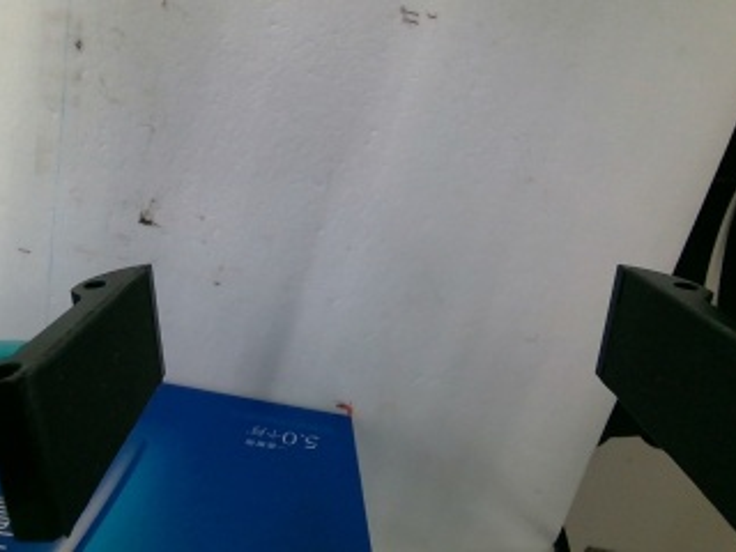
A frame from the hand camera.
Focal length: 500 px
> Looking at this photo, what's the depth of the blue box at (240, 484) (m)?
around 0.191 meters
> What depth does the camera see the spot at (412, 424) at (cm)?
around 27.1 centimeters
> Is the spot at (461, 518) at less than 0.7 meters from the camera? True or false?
true
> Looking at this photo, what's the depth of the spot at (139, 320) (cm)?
around 9.1 centimeters
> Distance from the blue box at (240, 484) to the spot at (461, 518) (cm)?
around 15.8 centimeters
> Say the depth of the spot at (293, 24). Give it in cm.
around 20.7 centimeters
